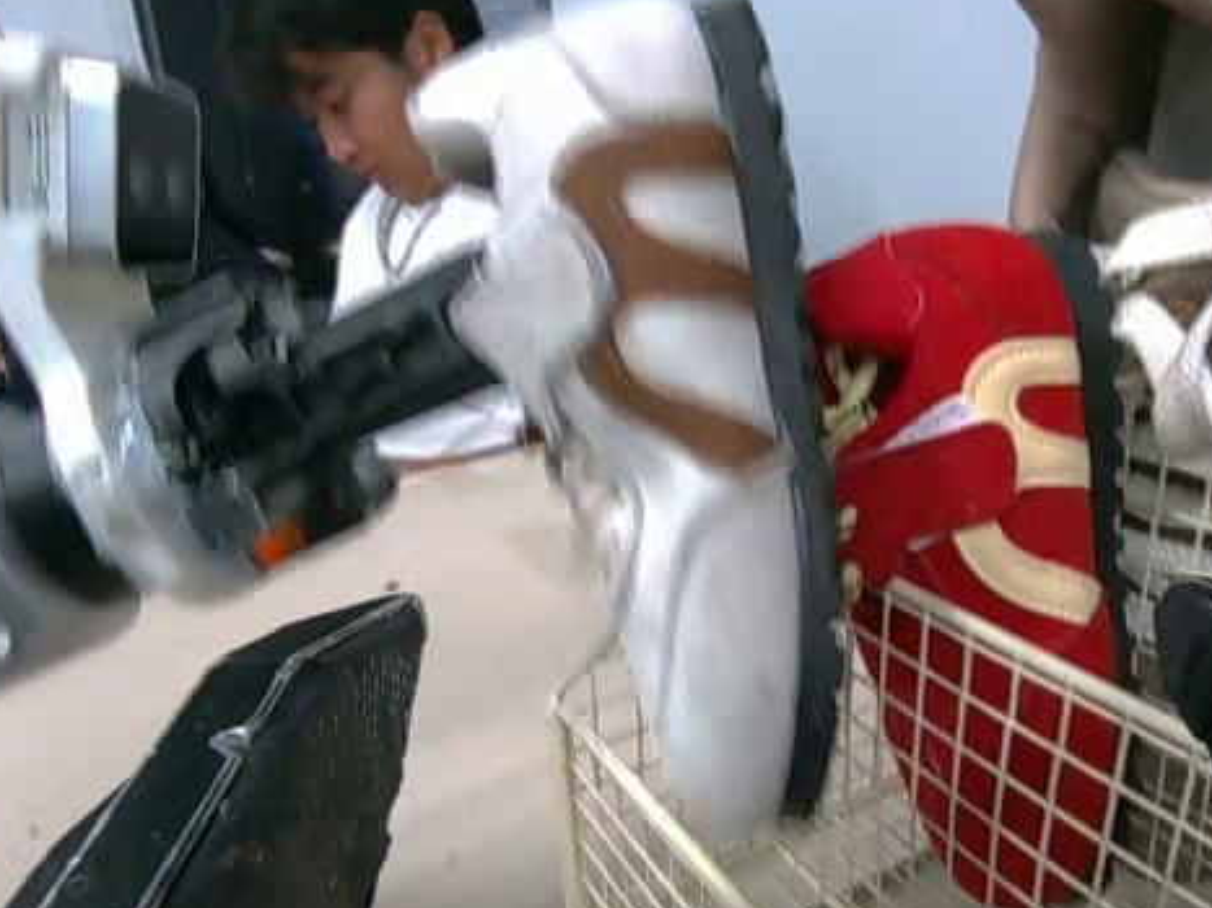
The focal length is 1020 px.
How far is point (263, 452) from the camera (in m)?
0.21
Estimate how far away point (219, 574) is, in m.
0.21
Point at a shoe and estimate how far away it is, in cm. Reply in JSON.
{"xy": [634, 302], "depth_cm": 16.2}
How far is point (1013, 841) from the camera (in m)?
0.23
